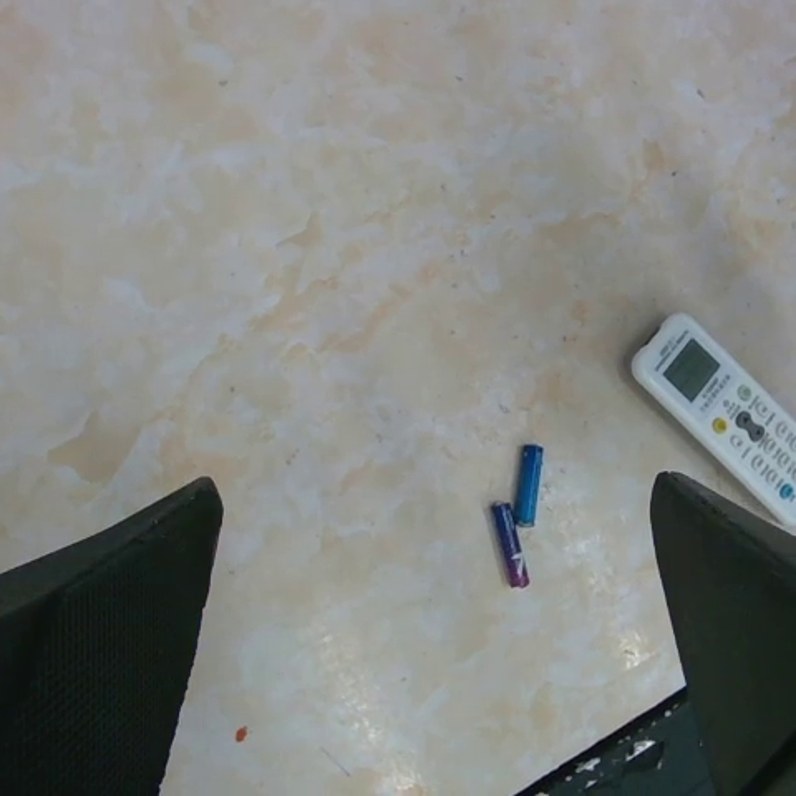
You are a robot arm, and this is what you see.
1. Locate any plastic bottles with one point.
no plastic bottles in view
